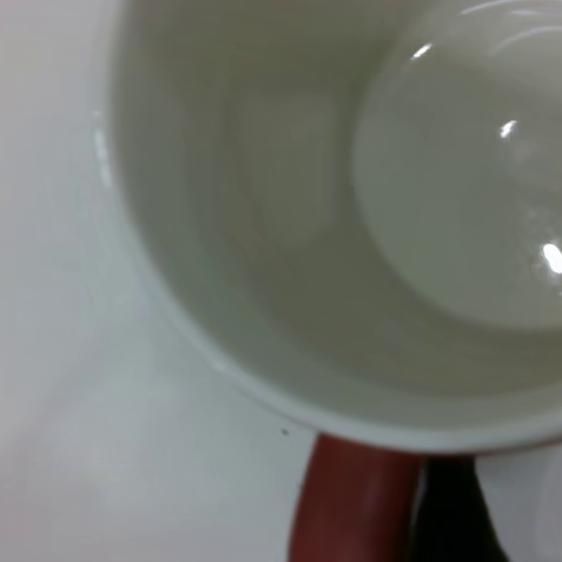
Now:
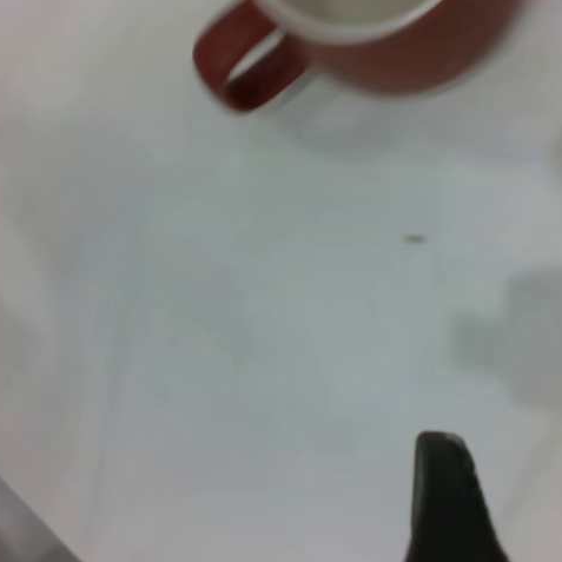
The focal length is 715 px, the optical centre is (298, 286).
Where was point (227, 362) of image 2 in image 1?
out of view
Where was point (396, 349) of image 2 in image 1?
out of view
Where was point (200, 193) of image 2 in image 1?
out of view
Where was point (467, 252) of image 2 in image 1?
out of view
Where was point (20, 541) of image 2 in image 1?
out of view
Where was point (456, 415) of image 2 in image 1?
out of view
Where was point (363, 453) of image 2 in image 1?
out of view
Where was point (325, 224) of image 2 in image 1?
out of view
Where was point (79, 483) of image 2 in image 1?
out of view
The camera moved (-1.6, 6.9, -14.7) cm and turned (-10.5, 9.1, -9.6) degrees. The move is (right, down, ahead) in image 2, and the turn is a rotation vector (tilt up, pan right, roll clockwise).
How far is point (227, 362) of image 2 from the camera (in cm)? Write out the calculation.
In image 1: out of view, so can't triangulate
Depth ≈ 31.6 cm
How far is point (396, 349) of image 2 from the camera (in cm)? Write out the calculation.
In image 1: out of view, so can't triangulate
Depth ≈ 29.1 cm
